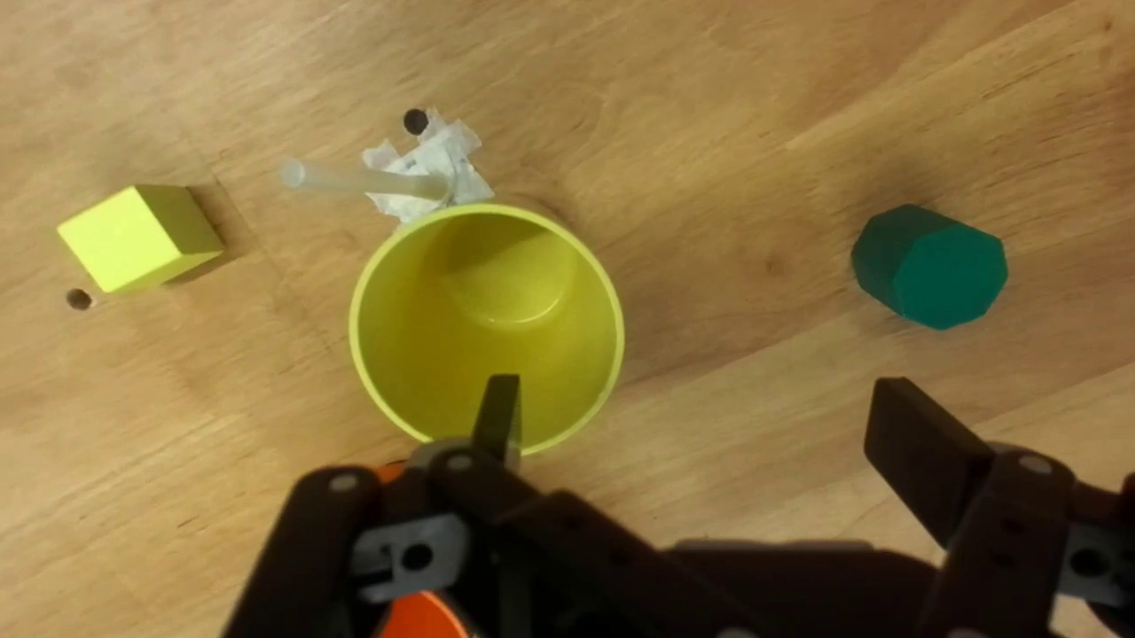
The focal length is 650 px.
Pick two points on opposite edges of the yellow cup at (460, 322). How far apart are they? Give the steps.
Real size: about 7.7 cm
Endpoints: (350, 308), (624, 344)
Size in the image = sqrt((624 - 350)^2 + (344 - 308)^2) = 276 px
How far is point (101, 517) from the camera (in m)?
0.304
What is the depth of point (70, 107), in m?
0.242
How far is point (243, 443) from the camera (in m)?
0.291
